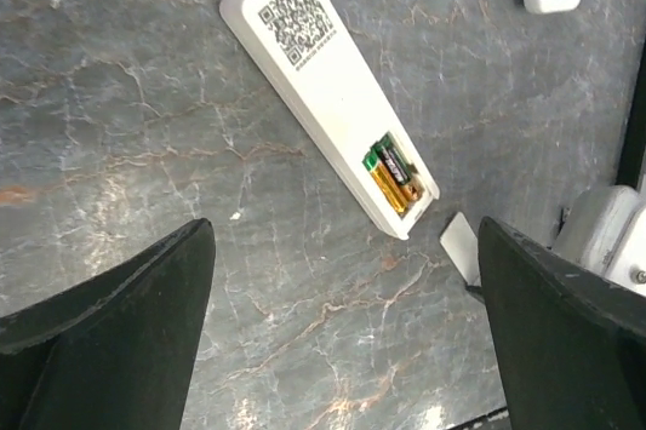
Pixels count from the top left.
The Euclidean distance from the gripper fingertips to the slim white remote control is 3.3 inches.
